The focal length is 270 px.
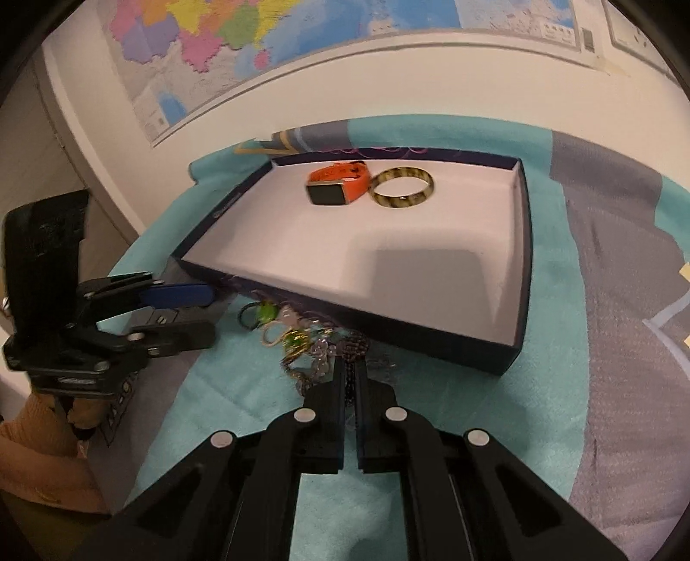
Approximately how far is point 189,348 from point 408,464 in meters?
0.131

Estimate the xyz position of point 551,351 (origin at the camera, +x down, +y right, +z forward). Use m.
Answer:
(0.029, 0.113, 0.112)

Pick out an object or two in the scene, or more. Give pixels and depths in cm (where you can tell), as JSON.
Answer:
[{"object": "orange watch", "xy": [338, 183], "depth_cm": 22.1}, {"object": "dark beaded strand", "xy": [350, 382]}, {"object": "dark-walled tray", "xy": [524, 242], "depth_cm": 13.5}, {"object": "map", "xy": [241, 39]}, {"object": "tortoiseshell bangle", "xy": [403, 187]}]

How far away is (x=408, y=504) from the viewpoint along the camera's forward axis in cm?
4.8

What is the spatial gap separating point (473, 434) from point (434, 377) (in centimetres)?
6.3

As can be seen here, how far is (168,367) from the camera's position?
7.16 inches

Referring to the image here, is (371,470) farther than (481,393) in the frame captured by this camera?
No

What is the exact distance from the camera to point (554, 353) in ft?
0.363

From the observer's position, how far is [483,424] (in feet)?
0.343

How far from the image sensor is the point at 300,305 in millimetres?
155

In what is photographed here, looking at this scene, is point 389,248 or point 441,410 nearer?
point 441,410

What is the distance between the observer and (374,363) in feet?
0.459

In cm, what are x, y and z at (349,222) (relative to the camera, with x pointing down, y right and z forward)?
(-6.5, 0.2, 22.0)

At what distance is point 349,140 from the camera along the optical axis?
1.019 feet

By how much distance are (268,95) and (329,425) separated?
441 mm

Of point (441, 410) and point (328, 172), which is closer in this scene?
point (441, 410)

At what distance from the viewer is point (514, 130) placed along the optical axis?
7.97 inches

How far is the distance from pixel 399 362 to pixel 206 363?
13.8 centimetres
